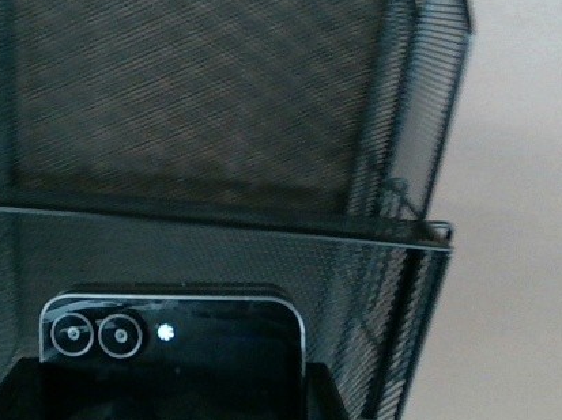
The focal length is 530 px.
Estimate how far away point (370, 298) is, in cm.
30.5
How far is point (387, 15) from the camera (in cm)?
32.9
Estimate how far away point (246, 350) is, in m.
0.139
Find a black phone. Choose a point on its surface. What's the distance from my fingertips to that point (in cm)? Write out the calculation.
Where the fingertips would meet: pixel (176, 382), depth ~ 16.4 cm
Black phone: pixel (173, 386), depth ~ 14.0 cm
Ahead = object depth - fingertip depth = 14.0 - 16.4 = -2.4 cm
Right of the fingertips ~ 0.1 cm
Down from the fingertips ~ -0.7 cm
Distance = sqrt(ahead**2 + right**2 + down**2) = sqrt((-2.4)**2 + 0.1**2 + (-0.7)**2) = 2.5 cm
